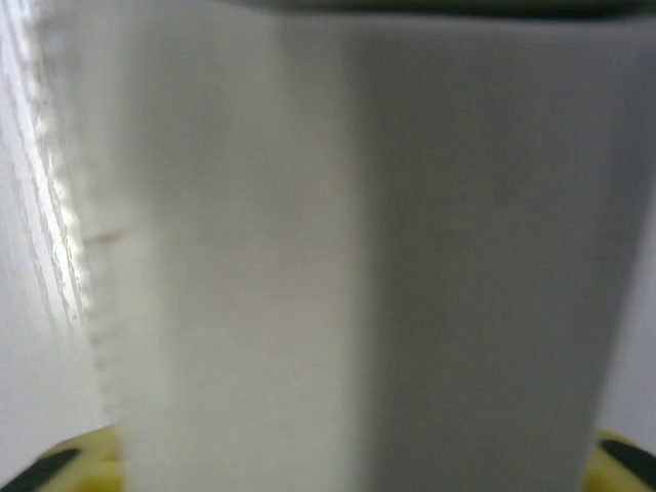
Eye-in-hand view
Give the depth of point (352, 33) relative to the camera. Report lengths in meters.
0.11 m
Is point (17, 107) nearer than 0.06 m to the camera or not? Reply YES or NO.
NO
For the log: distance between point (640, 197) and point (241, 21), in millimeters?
147 mm
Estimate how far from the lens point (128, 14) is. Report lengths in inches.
4 in
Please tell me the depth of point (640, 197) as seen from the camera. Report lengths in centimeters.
14 cm
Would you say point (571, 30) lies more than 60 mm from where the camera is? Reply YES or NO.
YES
